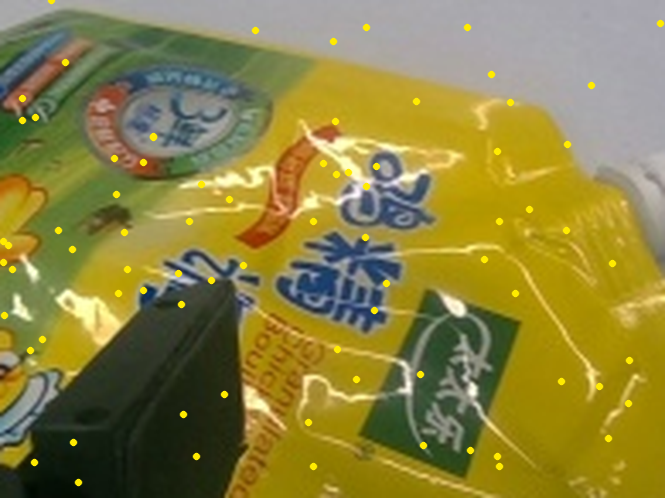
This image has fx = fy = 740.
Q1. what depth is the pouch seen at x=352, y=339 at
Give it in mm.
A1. 133 mm.

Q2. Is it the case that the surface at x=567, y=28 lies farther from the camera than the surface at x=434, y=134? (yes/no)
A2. Yes.

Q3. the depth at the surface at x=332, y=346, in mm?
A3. 132 mm.

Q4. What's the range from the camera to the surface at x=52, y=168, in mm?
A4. 159 mm.

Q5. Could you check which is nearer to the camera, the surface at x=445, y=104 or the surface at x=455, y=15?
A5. The surface at x=445, y=104.

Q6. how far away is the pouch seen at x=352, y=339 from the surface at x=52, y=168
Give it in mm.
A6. 73 mm.

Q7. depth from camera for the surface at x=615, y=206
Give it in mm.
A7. 143 mm.

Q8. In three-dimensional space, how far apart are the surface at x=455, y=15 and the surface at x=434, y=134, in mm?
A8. 66 mm.

